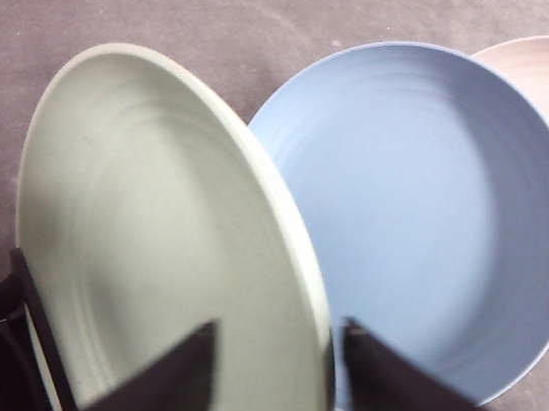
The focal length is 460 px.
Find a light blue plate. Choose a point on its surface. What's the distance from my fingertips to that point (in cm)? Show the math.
Where the fingertips would meet: pixel (279, 333), depth ≈ 13.3 cm
Light blue plate: pixel (429, 179), depth ≈ 24.2 cm
Ahead = object depth - fingertip depth = 24.2 - 13.3 = 10.9 cm
Right of the fingertips ≈ 7.8 cm
Down from the fingertips ≈ -5.9 cm
Distance = √(ahead² + right² + down²) = √(10.9² + 7.8² + (-5.9)²) = 14.6 cm
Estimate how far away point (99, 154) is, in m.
0.20
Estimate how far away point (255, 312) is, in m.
0.15
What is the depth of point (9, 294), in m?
0.24
